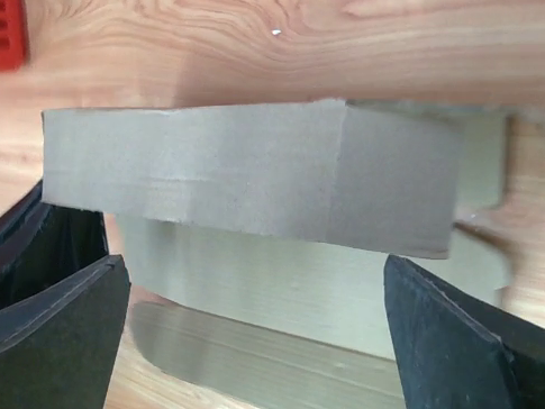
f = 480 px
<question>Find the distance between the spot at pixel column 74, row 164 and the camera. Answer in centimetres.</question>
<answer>Approximately 23.7 cm.</answer>
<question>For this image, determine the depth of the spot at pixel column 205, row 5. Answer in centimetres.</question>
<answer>Approximately 30.0 cm.</answer>
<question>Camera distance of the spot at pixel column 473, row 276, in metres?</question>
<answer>Approximately 0.241 m.</answer>
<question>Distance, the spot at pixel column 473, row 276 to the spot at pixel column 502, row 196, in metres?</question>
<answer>Approximately 0.043 m.</answer>
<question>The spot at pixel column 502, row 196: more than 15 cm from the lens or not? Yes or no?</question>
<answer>Yes.</answer>
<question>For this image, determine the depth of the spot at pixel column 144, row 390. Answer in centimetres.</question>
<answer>Approximately 41.1 cm.</answer>
